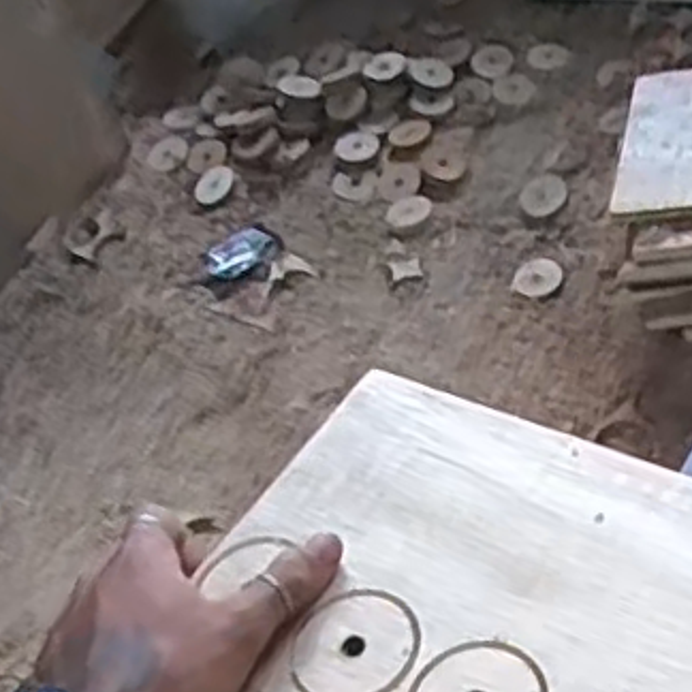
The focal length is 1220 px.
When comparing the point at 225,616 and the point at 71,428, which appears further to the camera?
the point at 71,428

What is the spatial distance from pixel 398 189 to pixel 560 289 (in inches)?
10.84

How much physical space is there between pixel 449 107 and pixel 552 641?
3.905 ft

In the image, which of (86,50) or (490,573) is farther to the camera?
(86,50)

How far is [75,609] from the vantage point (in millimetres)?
516

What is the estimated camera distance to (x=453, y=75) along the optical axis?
1625 millimetres

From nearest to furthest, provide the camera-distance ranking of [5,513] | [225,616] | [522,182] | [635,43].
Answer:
1. [225,616]
2. [5,513]
3. [522,182]
4. [635,43]

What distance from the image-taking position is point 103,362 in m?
1.429

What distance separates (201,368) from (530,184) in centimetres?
43.7

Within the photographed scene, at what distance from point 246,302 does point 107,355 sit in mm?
166

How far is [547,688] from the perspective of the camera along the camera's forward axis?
457mm

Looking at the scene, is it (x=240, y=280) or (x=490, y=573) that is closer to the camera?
(x=490, y=573)

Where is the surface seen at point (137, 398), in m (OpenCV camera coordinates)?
(-0.226, 0.061, 1.383)

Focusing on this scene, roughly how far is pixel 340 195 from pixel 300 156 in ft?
0.321

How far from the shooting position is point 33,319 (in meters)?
1.496

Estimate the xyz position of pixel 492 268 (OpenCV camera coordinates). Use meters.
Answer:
(0.165, -0.087, 1.382)

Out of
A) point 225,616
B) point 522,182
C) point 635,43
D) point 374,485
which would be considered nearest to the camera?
point 225,616

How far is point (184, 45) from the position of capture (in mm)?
1800

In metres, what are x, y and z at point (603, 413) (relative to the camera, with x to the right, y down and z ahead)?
(0.250, 0.064, 1.167)

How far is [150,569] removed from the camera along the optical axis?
1.641 ft

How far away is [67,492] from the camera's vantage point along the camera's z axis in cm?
131.5

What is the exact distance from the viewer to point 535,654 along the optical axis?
0.470 m

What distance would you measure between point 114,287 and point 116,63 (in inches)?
14.10
